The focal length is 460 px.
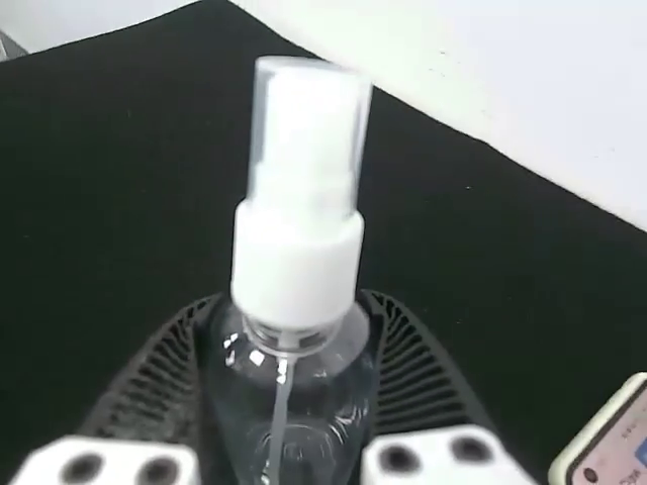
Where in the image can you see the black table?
(122, 152)

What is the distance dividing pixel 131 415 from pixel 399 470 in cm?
4.9

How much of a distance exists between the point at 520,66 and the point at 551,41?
0.080ft

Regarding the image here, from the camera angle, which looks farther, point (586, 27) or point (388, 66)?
point (388, 66)

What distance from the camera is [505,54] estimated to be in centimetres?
32.0

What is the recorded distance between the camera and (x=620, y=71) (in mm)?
280

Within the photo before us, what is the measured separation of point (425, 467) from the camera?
0.074 m

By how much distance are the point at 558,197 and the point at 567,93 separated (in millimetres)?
69

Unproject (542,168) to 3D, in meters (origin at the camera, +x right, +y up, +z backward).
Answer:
(0.164, 0.050, -0.337)

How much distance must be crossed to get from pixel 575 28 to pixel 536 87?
0.138 ft

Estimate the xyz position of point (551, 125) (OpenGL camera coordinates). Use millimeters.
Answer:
(162, 77, -320)

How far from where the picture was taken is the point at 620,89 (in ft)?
0.932

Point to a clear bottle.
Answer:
[294, 414]

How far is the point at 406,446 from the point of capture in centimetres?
7.7

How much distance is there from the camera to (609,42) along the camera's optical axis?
0.909 ft

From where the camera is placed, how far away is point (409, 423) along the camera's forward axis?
0.083m

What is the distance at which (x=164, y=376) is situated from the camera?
0.319ft
